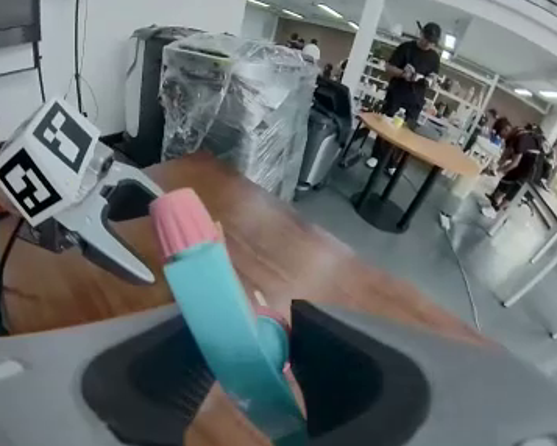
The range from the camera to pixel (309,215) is 173.0 cm.
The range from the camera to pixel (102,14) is 95.5 cm.
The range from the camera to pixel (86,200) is 18.1 cm.
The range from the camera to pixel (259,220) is 52.4 cm.
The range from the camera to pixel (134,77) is 122.0 cm.
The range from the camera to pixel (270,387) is 8.0 cm.
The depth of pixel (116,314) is 30.9 cm.
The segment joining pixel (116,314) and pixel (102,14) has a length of 190.2 cm.
